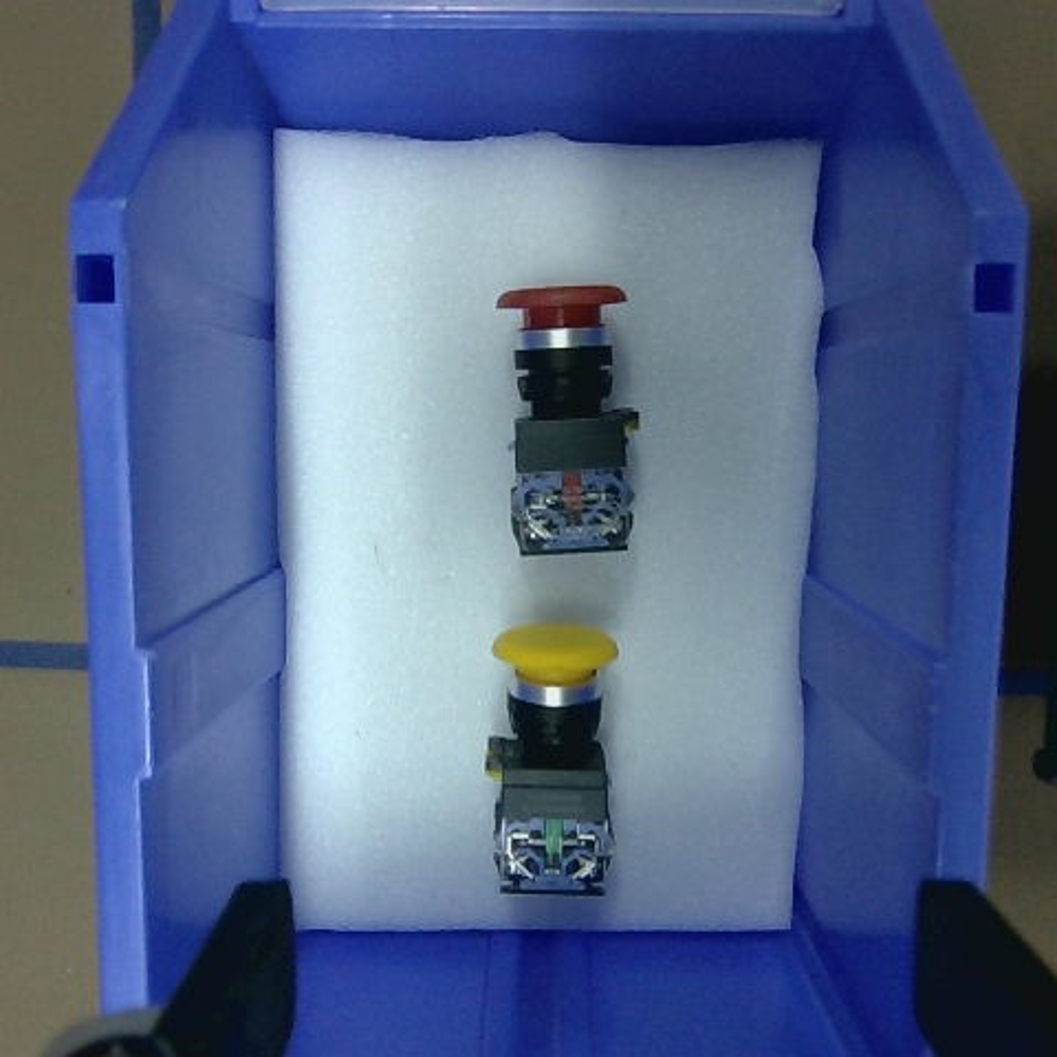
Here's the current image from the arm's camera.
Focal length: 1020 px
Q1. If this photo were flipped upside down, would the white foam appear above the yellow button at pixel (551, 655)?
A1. no

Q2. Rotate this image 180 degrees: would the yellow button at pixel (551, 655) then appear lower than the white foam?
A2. no

